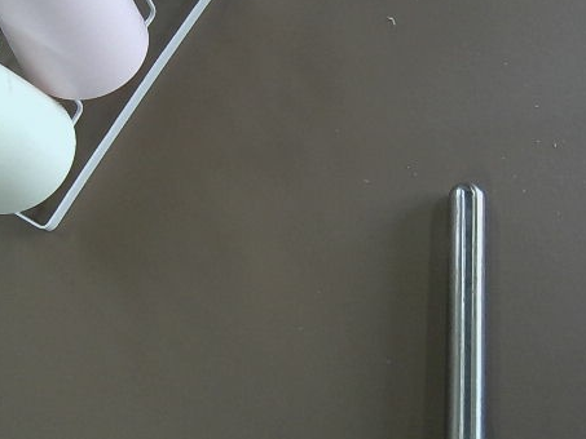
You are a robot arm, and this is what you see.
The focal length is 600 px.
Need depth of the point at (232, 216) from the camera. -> Looks like 41.9cm.
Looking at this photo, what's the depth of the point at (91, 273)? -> Close to 41.0cm.
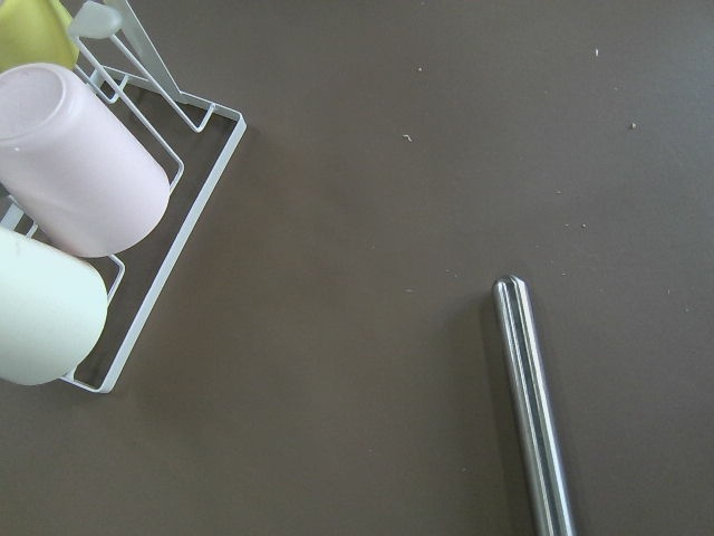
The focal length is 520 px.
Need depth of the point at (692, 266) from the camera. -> Looks like 37.4cm.
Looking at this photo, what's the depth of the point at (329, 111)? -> Close to 41.7cm.
